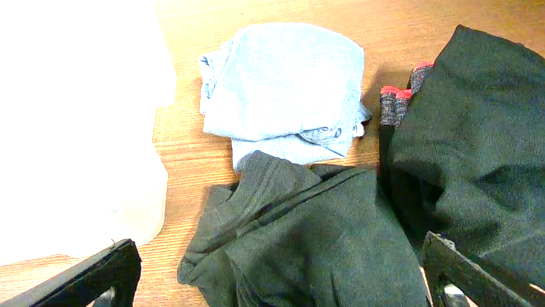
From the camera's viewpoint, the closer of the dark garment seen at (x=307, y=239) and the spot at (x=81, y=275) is the spot at (x=81, y=275).
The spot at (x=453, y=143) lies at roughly 19.2 centimetres from the camera.
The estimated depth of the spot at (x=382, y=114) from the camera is 26.4 centimetres.
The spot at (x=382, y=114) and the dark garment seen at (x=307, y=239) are 15.6 centimetres apart.
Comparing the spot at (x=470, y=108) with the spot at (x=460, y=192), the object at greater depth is the spot at (x=470, y=108).
